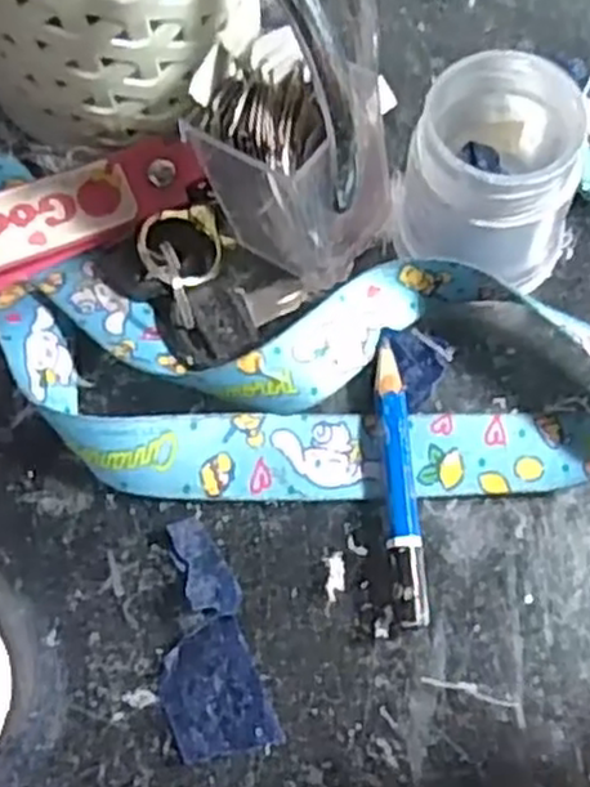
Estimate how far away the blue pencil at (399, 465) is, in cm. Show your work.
Opposite edges: (382, 338), (413, 629)
Actual size across the view ≈ 6.9 cm
Apparent size = √((413 − 382)² + (629 − 338)²) = 293 px
Focal length ≈ 910 px
Depth = focal length × actual size / apparent size = 910 × 6.9 / 293 = 21.4 cm
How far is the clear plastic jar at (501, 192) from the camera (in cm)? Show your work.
Opposite edges: (525, 51), (470, 265)
Actual size across the view ≈ 5.5 cm
Apparent size = √((525 − 470)² + (265 − 51)²) = 221 px
Depth = focal length × actual size / apparent size = 910 × 5.5 / 221 = 22.6 cm
